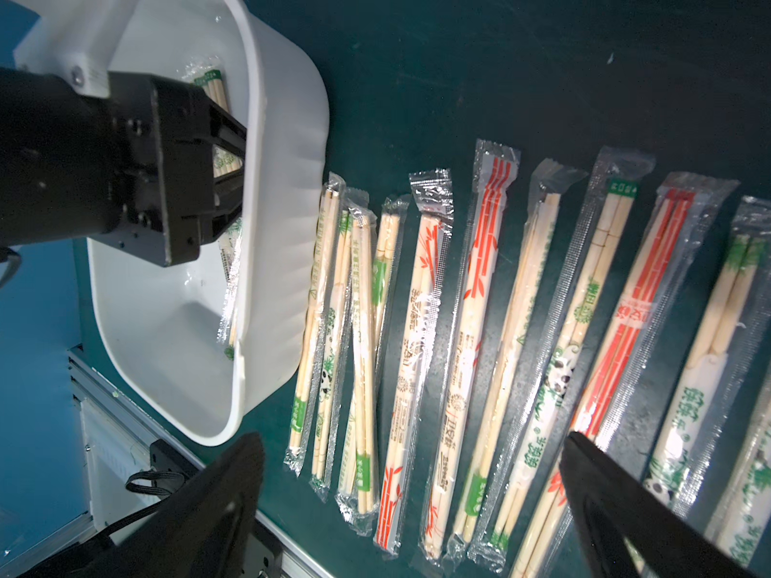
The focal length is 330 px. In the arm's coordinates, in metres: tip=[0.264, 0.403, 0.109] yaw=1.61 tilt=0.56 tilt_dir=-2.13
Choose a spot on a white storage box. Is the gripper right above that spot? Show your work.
White storage box: at (156, 308)
Going straight down, the gripper lands at: (484, 350)
Error right in the picture ≈ -0.262 m
Error up in the picture ≈ -0.004 m
Picture right, in the arm's axes = (cos(yaw), sin(yaw)) = (cos(1.61), sin(1.61)) = (-0.039, 0.999)
Picture up, in the arm's axes = (-sin(yaw), cos(yaw)) = (-0.999, -0.039)
Move = error right * picture right + error up * picture up = -0.262 * (-0.039, 0.999) + (-0.004) * (-0.999, -0.039) = (0.014, -0.262) m
Target = tip + move = (0.264, 0.403) + (0.014, -0.262) = (0.278, 0.141) m
Length of the move = sqrt(0.014^2 + (-0.262)^2) = 0.262 m
Lined up (within 0.02 m)? 0.262 >= 0.02, so no
